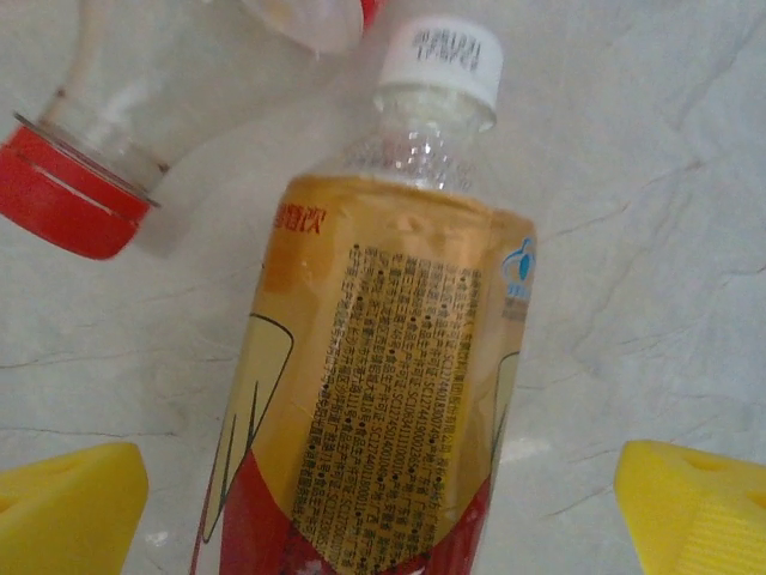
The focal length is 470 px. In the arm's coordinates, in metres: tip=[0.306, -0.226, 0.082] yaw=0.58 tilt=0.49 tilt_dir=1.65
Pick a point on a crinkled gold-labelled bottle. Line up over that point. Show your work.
Crinkled gold-labelled bottle: pixel (389, 359)
Going straight down, the gripper lands at: (380, 467)
Offset right in the picture ~ 0.001 m
Offset up in the picture ~ 0.022 m
Picture right, in the arm's axes = (cos(yaw), sin(yaw)) = (cos(0.58), sin(0.58)) = (0.836, 0.548)
Picture up, in the arm's axes = (-sin(yaw), cos(yaw)) = (-0.548, 0.836)
Move = offset right * picture right + offset up * picture up = 0.001 * (0.836, 0.548) + 0.022 * (-0.548, 0.836) = (-0.011, 0.019) m
New position = tip + move = (0.306, -0.226) + (-0.011, 0.019) = (0.295, -0.207) m
Length of the move = sqrt((-0.011)**2 + 0.019**2) = 0.022 m
Lined up already (within 0.02 m)? 0.022 >= 0.02, so no
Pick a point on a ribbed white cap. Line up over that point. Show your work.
Ribbed white cap: pixel (438, 55)
Going straight down, the gripper lands at: (380, 467)
Offset right in the picture ~ 0.018 m
Offset up in the picture ~ 0.088 m
Picture right, in the arm's axes = (cos(yaw), sin(yaw)) = (cos(0.58), sin(0.58)) = (0.836, 0.548)
Picture up, in the arm's axes = (-sin(yaw), cos(yaw)) = (-0.548, 0.836)
Move = offset right * picture right + offset up * picture up = 0.018 * (0.836, 0.548) + 0.088 * (-0.548, 0.836) = (-0.033, 0.083) m
New position = tip + move = (0.306, -0.226) + (-0.033, 0.083) = (0.273, -0.143) m
Length of the move = sqrt((-0.033)**2 + 0.083**2) = 0.089 m
Lined up already (within 0.02 m)? 0.089 >= 0.02, so no
